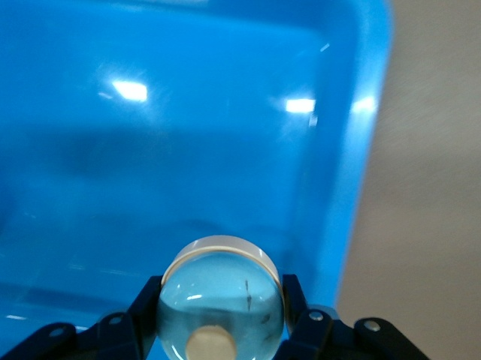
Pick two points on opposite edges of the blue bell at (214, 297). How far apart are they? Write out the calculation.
Physical size ~ 5.6 cm
Edge pixels: (159, 297), (283, 297)
Apparent size = 283 - 159 = 124 px
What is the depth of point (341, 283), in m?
0.192
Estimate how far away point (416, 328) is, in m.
0.195
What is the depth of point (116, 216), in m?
0.191
